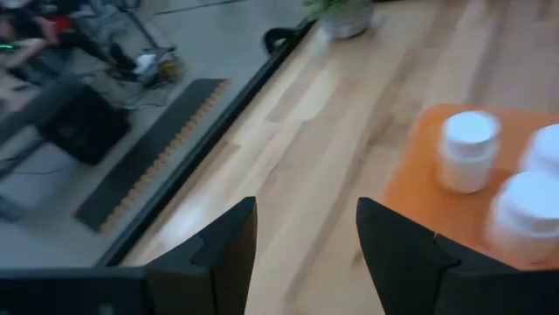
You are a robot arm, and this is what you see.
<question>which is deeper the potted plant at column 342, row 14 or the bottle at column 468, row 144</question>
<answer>the potted plant</answer>
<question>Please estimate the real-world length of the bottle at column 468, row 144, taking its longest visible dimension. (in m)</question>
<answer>approximately 0.079 meters</answer>
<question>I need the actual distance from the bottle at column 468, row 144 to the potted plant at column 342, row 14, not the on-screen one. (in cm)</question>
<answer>approximately 35.6 centimeters</answer>
